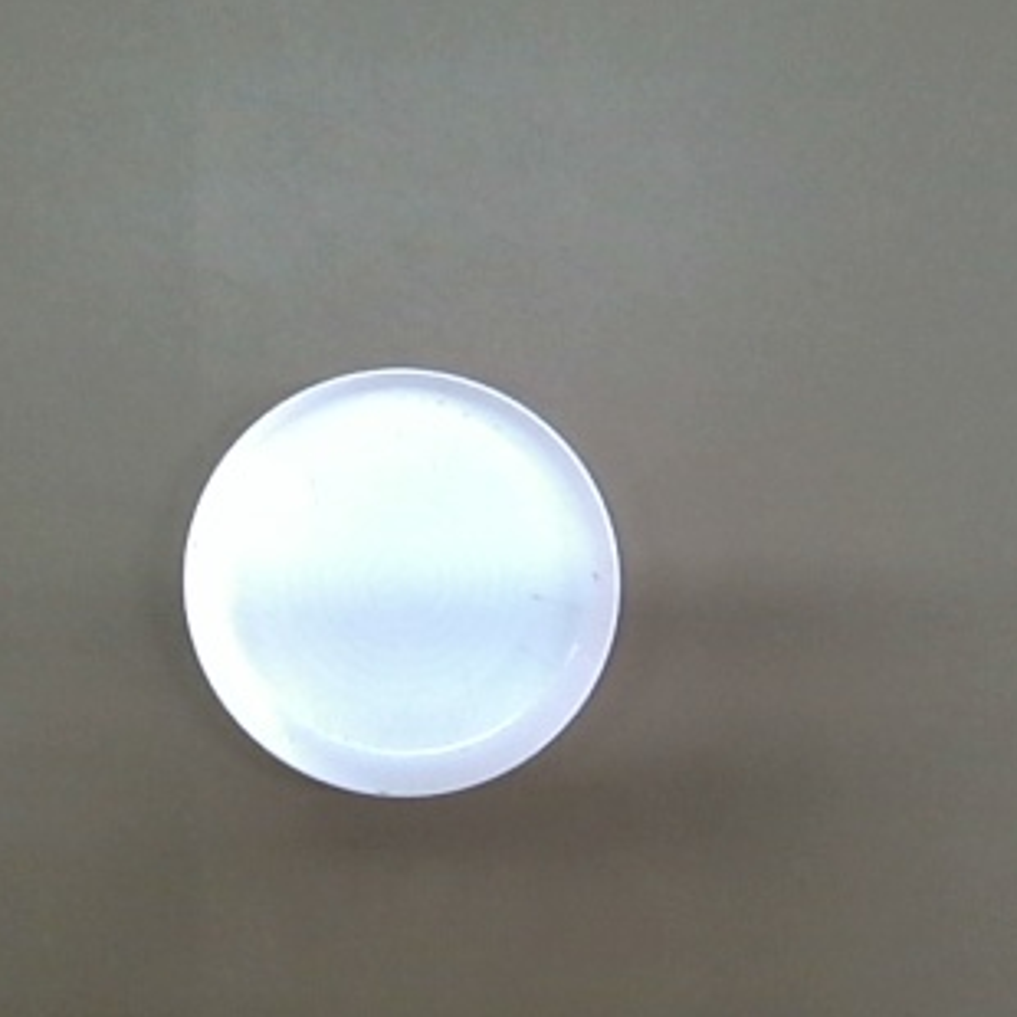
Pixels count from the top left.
In reality, the round white plate @ (401, 542) is 18.4 cm wide.
